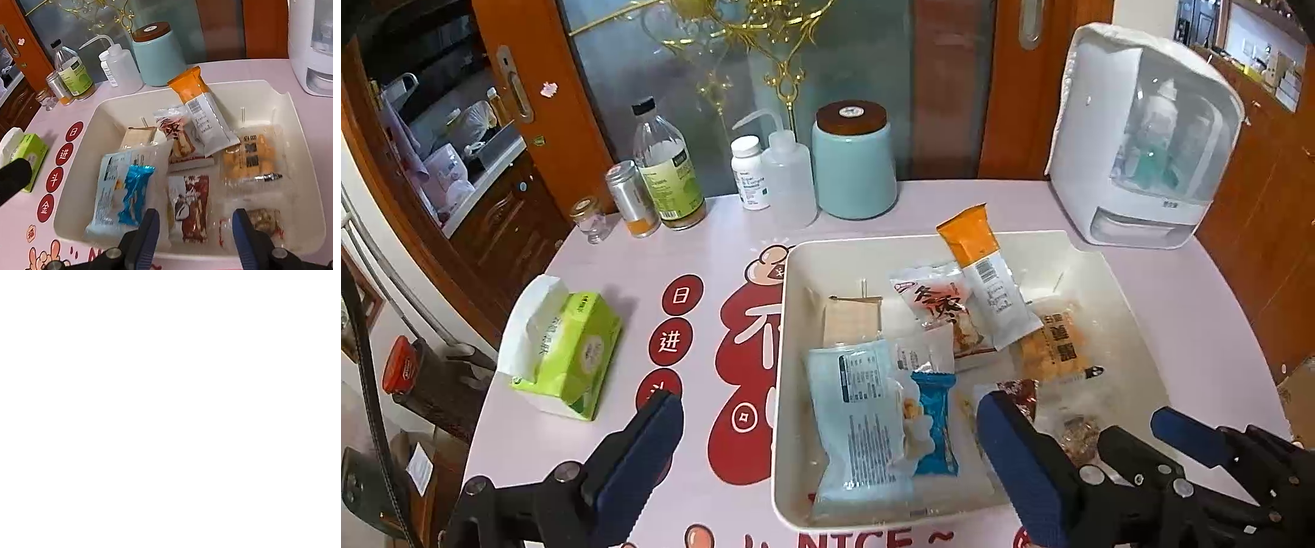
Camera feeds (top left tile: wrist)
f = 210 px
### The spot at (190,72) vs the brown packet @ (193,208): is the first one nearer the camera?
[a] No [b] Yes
a

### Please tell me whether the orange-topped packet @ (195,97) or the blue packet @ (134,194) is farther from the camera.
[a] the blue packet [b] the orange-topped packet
b

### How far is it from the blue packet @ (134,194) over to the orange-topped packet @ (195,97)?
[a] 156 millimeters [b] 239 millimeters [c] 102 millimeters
a

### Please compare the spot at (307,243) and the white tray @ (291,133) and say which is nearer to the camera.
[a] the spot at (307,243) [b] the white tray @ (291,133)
a

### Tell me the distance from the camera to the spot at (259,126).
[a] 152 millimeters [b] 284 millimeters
b

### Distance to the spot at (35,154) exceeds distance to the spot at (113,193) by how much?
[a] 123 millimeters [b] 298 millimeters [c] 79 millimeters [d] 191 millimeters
d

